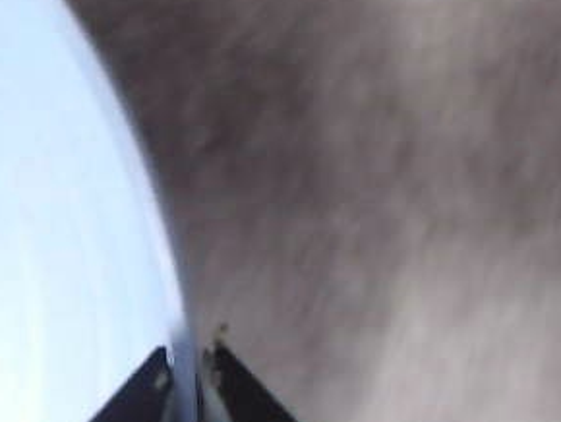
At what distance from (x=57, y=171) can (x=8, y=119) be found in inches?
0.52

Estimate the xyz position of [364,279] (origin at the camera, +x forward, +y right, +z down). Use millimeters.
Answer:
(168, 16, 13)

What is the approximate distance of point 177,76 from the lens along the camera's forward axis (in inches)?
6.89

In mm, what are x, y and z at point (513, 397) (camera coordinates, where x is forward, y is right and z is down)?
(161, 41, 33)

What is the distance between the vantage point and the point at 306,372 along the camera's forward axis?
0.573ft

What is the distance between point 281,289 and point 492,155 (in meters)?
0.048

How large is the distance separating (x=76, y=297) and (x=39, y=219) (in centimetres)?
1.5

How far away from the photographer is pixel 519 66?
0.501 feet

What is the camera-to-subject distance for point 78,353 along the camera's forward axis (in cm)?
15.4

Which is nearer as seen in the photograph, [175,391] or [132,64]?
[175,391]

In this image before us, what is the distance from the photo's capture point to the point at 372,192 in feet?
0.540

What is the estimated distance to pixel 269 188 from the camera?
0.563 feet

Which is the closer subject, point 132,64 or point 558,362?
point 558,362

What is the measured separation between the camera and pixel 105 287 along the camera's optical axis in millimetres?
149

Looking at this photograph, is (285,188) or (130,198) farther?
(285,188)

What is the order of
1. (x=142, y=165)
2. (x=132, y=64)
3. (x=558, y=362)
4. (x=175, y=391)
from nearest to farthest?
(x=175, y=391)
(x=142, y=165)
(x=558, y=362)
(x=132, y=64)

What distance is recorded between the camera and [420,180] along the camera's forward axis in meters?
0.161

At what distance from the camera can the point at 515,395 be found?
161 mm

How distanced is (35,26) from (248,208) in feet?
0.184

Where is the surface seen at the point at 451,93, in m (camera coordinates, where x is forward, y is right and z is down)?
(0.157, 0.030, -0.021)

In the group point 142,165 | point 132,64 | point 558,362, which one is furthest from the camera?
point 132,64

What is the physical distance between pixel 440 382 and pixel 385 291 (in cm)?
1.9

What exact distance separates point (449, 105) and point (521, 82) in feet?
0.040
